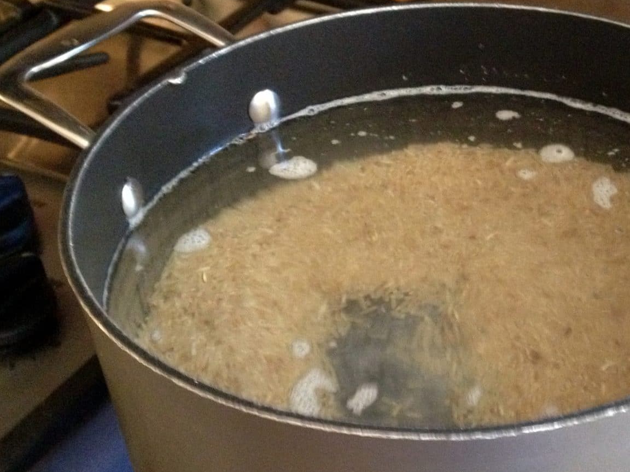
1. How far from the camera would you say the pot's side handle at x=74, y=46 is (millimetres)?
530 mm
